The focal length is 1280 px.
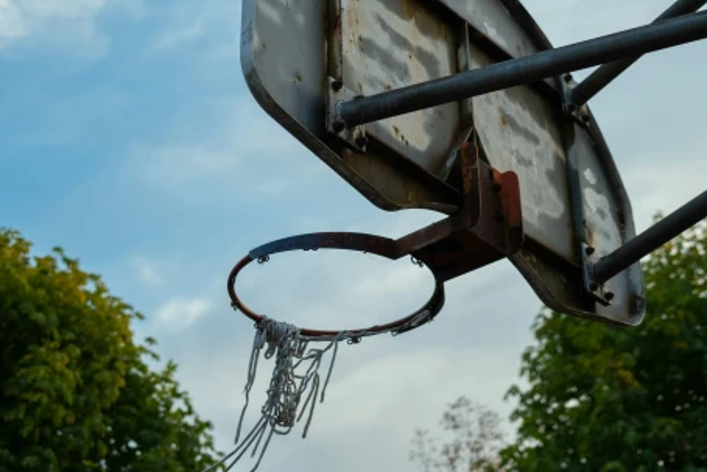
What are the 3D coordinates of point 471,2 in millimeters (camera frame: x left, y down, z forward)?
(-424, -842, 4594)

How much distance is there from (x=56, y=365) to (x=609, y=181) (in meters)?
11.6

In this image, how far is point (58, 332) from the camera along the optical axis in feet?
54.3

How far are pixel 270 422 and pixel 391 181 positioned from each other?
109cm

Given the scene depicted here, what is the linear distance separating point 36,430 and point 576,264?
11.6 metres

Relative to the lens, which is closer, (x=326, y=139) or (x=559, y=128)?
(x=326, y=139)

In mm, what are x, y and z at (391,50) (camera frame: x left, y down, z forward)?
(-122, -593, 4084)

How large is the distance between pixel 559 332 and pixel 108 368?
673 centimetres

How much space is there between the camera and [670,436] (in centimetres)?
1649

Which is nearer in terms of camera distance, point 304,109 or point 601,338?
point 304,109

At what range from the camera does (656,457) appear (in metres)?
16.4

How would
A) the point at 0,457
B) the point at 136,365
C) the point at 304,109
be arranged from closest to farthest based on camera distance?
the point at 304,109
the point at 0,457
the point at 136,365

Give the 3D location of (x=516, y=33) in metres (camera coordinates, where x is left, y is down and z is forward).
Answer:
(-0.62, -0.77, 4.84)

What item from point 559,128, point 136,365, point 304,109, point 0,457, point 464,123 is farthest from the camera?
point 136,365

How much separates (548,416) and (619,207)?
46.2 feet

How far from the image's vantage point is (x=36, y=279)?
17.4 m

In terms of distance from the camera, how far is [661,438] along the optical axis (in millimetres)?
16493

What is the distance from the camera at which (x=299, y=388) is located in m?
4.58

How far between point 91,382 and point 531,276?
13.1m

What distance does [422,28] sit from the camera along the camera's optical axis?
431 centimetres

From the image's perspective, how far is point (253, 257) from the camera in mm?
4601

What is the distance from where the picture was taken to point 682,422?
678 inches
